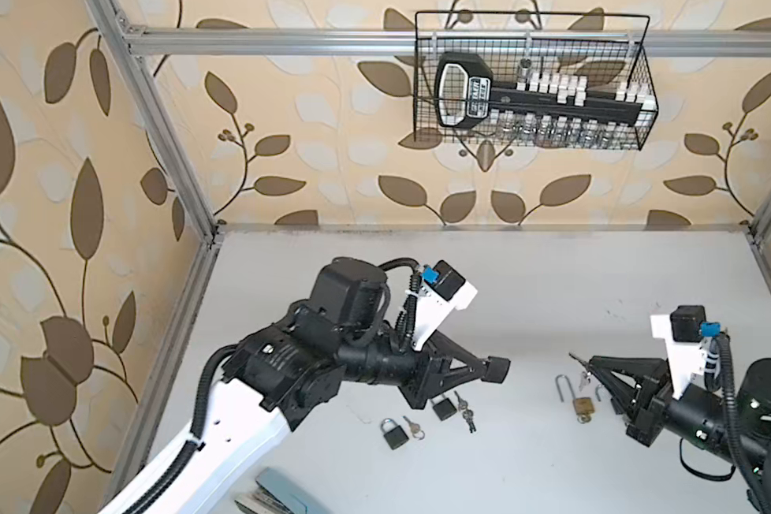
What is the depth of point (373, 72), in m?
0.993
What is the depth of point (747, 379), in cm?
52.3
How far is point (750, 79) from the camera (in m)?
0.997
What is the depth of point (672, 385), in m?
0.590
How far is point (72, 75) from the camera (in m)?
0.851
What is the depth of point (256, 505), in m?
0.841
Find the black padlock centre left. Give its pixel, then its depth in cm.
(396, 436), 93.5 cm
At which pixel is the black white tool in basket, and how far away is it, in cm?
(464, 91), 85.8 cm
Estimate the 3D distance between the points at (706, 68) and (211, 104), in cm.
86.8
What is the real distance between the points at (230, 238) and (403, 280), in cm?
78.6
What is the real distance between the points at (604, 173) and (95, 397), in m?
0.983
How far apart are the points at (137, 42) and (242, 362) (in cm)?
71.5
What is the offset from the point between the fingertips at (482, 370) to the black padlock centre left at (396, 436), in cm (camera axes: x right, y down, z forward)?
-12.4, 14.3, 26.4
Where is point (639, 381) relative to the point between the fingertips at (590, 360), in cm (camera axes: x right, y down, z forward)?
3.9, 1.5, -5.4
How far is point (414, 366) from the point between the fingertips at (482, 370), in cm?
10.4
